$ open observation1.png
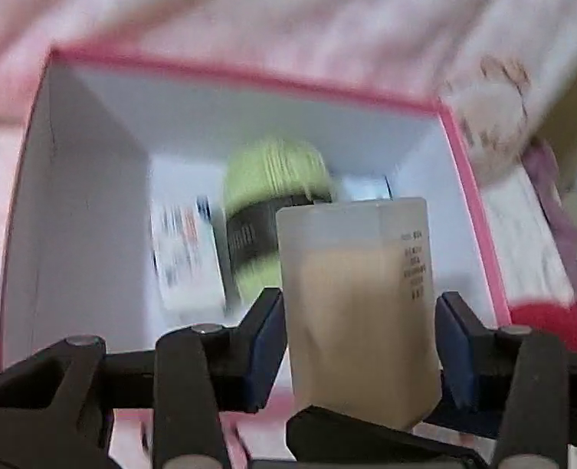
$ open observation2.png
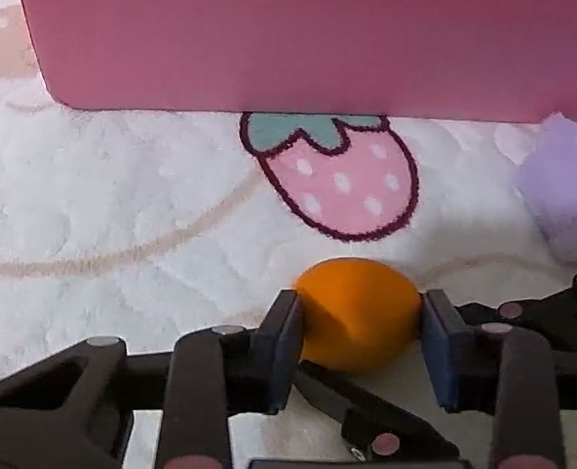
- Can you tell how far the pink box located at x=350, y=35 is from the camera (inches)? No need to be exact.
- about 7 inches
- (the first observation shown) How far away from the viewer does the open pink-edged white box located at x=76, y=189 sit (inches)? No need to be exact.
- about 16 inches
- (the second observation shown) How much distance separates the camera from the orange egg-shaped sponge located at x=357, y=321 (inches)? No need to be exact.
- about 6 inches
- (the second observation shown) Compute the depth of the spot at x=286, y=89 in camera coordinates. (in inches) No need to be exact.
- about 8 inches
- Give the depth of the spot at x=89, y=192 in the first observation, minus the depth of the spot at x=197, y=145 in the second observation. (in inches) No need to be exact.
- 7 inches
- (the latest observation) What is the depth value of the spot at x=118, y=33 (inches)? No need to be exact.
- about 6 inches
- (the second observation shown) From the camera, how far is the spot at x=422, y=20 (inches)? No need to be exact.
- about 7 inches
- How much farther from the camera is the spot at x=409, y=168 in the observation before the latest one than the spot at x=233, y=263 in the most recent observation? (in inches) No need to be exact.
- 10 inches
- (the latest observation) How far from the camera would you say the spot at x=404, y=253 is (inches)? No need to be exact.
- about 8 inches
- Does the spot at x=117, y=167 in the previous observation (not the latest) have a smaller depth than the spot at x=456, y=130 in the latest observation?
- nope
